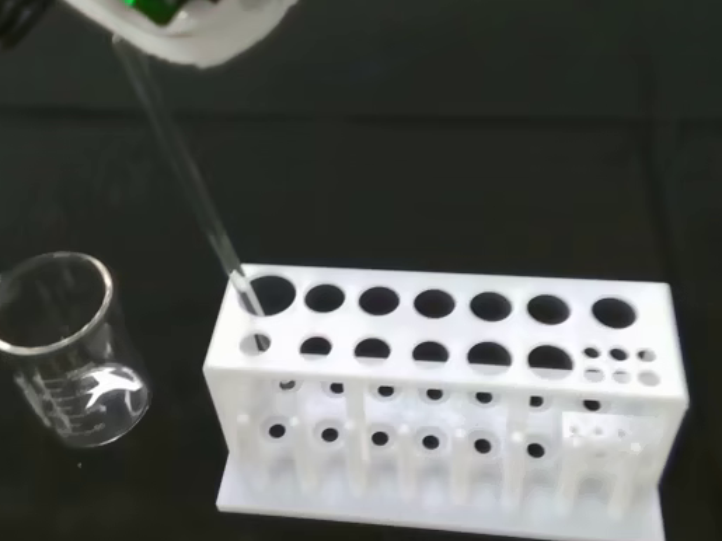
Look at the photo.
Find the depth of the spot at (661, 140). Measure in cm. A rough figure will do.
It's about 64 centimeters away.
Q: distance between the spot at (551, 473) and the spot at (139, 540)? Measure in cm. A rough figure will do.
Close to 22 centimeters.
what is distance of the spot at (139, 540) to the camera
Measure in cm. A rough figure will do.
The spot at (139, 540) sits about 45 centimeters away.
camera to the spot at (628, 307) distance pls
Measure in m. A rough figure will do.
I'd say 0.43 meters.
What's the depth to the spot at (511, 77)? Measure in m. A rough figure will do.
About 0.70 meters from the camera.
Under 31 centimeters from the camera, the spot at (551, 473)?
No.
